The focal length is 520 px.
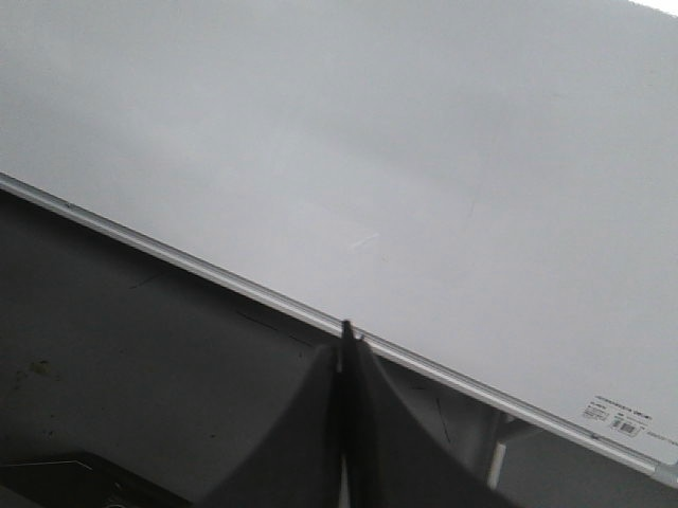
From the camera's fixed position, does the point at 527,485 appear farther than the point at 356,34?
Yes

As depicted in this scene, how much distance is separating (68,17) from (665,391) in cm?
55.7

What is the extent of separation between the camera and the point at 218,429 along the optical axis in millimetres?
1074

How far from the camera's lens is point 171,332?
1161 millimetres

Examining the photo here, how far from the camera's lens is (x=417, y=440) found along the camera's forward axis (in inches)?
2.96

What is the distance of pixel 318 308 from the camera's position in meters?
0.48

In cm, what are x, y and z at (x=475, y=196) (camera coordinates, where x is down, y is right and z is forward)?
(-3.4, 10.3, 38.5)

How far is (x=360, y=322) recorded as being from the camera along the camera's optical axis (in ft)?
1.54

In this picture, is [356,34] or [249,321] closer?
[356,34]

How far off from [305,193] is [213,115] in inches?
3.77

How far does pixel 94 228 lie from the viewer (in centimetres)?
50.9

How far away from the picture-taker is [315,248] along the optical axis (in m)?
0.45

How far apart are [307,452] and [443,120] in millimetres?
325

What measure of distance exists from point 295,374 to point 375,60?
887 mm

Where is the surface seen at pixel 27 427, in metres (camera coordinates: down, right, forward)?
(0.369, -0.614, 1.047)

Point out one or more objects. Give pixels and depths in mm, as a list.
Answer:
- label (614,419): 436 mm

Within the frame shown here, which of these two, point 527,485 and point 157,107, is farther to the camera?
point 527,485

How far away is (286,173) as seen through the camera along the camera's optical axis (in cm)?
42.4
